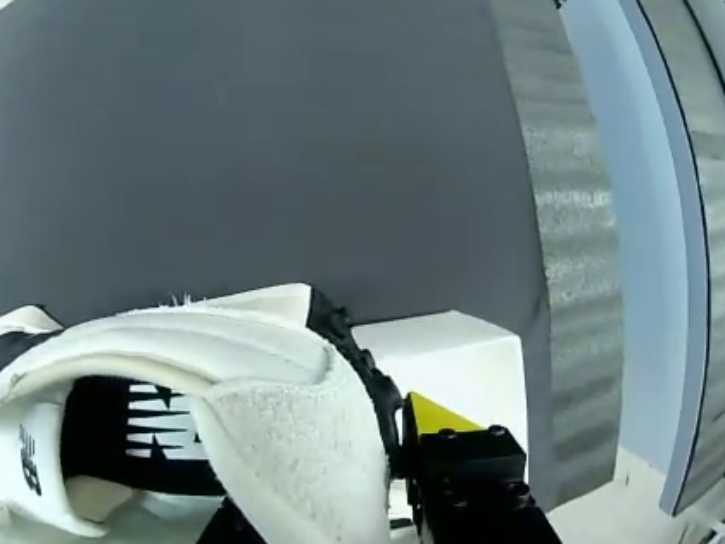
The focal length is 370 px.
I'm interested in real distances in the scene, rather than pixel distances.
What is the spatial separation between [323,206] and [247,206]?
7.6 cm

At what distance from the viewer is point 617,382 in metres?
0.382

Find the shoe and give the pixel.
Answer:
(176, 436)

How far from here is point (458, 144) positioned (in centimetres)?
36.1

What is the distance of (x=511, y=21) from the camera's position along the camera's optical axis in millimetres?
367

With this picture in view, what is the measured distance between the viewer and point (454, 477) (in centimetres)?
7.7

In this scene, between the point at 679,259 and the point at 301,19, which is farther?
the point at 679,259

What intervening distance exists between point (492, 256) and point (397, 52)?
0.251 m

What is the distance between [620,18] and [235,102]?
2.345ft

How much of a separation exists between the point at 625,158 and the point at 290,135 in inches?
24.07

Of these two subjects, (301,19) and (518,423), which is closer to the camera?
(518,423)

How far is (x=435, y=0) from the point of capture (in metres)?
0.359

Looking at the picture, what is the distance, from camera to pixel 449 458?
80 mm

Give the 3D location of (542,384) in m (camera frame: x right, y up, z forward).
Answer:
(0.206, -0.132, 0.370)

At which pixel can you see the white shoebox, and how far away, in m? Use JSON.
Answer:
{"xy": [463, 351], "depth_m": 0.222}

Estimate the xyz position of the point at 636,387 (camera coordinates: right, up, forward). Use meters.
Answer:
(0.537, -0.238, 0.547)

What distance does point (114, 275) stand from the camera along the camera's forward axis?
13.23 inches

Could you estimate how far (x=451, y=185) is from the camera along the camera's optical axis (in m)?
0.360

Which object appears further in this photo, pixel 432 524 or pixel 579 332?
pixel 579 332
